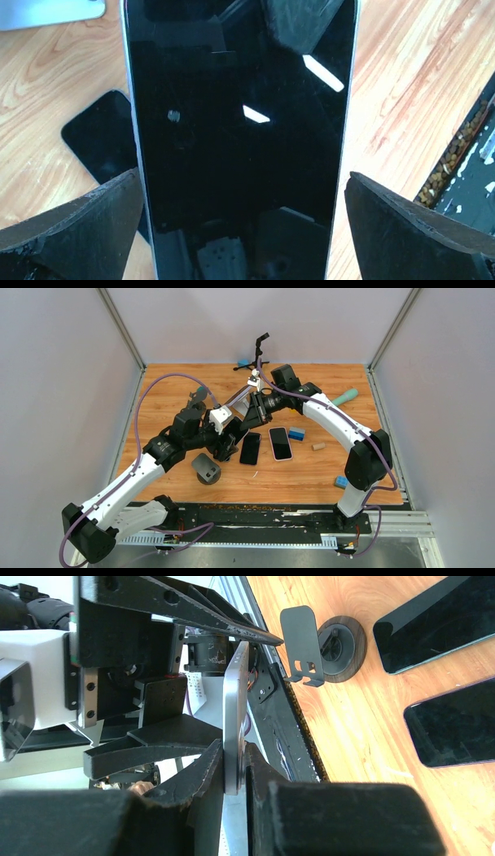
For the wood-grain table located at (417, 42) and the surface at (261, 27), how much farther from the camera is the first?
Answer:
275 mm
From this vantage point, how far off is the surface at (310, 275)?
Answer:
142 mm
What's the depth of the surface at (283, 103) in this frame?
Answer:
113 mm
Which has the larger depth value, the surface at (424, 100) or the surface at (305, 67)?
Answer:
The surface at (424, 100)
The surface at (467, 223) is how far from the camera?
Answer:
353 mm
Estimate how far from the lens the surface at (160, 239) is.
Answer:
126 mm
